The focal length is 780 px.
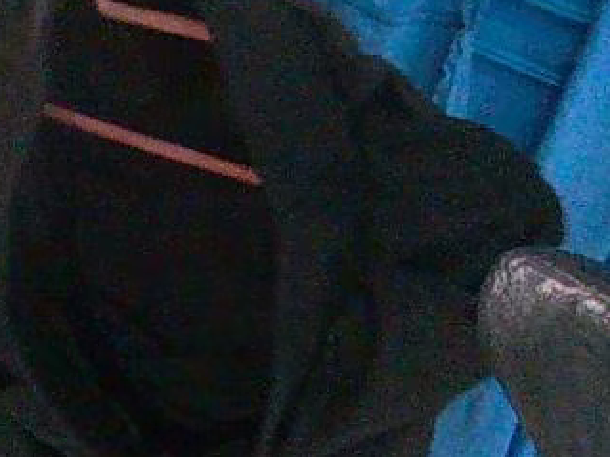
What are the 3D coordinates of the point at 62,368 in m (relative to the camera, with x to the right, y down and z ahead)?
(-0.134, 0.077, 0.414)

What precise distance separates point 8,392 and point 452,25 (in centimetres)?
34.5

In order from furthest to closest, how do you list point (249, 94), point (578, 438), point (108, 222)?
point (108, 222) > point (249, 94) > point (578, 438)

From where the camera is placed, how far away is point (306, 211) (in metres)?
0.33

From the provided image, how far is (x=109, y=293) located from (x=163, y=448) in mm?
101

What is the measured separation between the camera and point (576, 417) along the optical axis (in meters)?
0.09

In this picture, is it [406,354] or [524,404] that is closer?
[524,404]

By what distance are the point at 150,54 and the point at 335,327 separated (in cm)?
15.6

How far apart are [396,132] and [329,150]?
28mm

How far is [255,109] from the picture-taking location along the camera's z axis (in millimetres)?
313

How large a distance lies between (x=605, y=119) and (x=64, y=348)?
1.108ft

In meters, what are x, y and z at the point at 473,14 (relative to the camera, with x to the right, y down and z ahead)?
(0.097, -0.126, 0.468)

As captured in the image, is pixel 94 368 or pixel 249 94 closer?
pixel 249 94

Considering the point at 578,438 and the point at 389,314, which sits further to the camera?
the point at 389,314

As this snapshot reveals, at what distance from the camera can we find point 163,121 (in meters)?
0.37

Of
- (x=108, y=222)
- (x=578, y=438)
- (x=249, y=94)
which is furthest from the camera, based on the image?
(x=108, y=222)

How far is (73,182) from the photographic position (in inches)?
15.54

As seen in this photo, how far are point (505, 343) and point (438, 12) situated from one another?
1.327ft

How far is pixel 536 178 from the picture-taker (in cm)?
31.8

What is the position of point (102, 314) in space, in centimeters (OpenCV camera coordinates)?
(-11.7, 5.0, 43.4)

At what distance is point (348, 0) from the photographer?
1.583 ft

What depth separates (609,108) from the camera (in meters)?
0.47

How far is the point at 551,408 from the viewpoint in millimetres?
91
